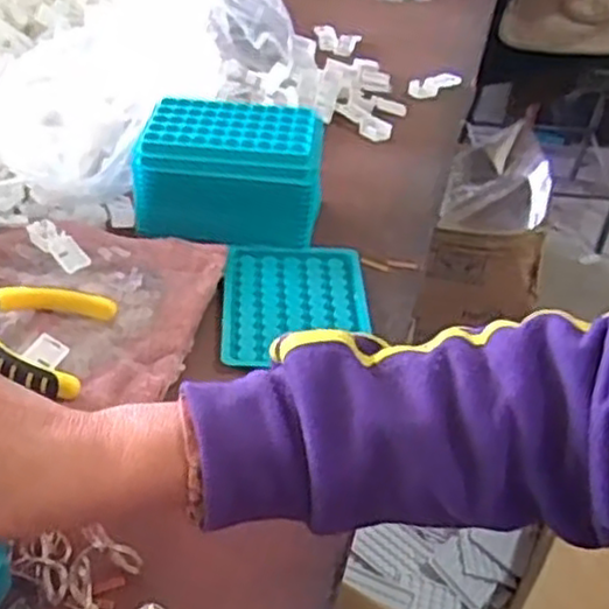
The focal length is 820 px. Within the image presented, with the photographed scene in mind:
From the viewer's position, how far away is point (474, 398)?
345mm

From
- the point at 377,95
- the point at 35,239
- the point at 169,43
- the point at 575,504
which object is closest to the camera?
the point at 575,504

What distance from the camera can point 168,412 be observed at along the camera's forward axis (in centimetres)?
34.8

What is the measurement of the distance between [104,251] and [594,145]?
207.6 centimetres

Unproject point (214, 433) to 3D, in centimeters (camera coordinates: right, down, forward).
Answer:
(-3.8, 5.3, 33.3)

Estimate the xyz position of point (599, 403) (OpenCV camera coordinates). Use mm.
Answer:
(110, 39, 333)

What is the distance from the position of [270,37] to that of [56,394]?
0.45 m

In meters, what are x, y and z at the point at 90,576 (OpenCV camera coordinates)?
(-0.103, 0.131, 0.376)

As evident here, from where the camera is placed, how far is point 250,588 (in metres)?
0.39

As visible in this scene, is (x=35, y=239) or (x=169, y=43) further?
(x=169, y=43)

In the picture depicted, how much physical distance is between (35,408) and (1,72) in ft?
1.67

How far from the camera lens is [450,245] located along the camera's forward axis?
1.48 meters

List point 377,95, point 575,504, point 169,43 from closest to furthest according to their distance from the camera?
point 575,504, point 169,43, point 377,95

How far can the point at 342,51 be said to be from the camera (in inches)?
37.85

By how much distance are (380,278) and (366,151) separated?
194 millimetres

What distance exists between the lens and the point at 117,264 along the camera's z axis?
57.1 centimetres

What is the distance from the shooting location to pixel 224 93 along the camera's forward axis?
0.77 metres

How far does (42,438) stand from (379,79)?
0.64m

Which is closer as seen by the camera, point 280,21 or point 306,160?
point 306,160

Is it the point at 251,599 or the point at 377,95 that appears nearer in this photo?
the point at 251,599

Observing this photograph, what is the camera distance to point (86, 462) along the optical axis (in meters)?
0.32

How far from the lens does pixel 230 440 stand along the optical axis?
0.33 m

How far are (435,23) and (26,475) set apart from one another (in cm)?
90.9
